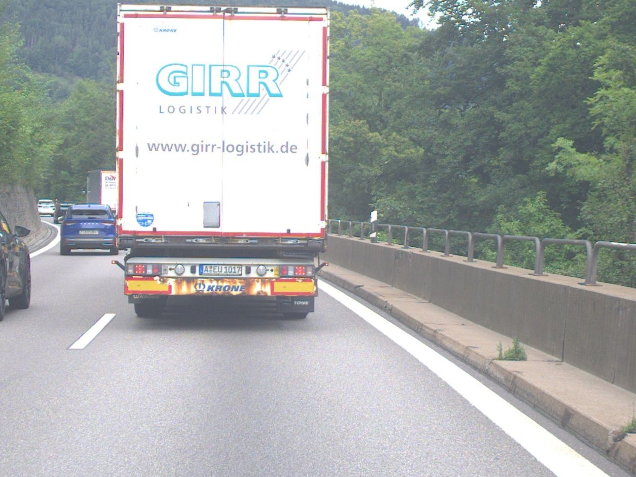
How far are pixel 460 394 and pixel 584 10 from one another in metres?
44.9

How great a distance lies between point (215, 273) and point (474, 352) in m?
4.04

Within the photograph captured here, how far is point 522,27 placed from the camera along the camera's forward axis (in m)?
57.3

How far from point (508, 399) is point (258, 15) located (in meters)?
7.28

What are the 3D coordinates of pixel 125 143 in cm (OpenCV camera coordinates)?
(-223, -109, 1911)

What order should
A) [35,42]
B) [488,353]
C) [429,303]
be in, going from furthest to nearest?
[35,42] > [429,303] > [488,353]

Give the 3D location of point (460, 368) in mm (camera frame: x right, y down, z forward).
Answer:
(1372, 1246, 15955)

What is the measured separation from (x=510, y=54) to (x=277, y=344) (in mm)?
40878

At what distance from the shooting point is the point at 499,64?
58075mm

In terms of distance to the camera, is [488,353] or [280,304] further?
[280,304]

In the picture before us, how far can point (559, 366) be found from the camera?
14.9 meters

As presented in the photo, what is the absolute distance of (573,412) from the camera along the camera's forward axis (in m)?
11.8

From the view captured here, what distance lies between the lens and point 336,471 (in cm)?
974

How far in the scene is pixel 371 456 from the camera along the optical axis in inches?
411

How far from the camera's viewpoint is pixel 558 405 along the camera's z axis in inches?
487

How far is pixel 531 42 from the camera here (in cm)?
5489

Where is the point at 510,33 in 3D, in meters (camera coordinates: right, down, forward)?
(6.70, -7.08, 57.62)

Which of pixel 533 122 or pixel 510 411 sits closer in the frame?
pixel 510 411

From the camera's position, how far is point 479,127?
58.5m

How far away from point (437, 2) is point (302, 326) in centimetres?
4293

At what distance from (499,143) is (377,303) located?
32.3 metres

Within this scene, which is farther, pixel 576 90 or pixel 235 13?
pixel 576 90

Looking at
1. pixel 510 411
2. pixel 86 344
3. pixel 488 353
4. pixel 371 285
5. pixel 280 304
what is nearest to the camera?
pixel 510 411
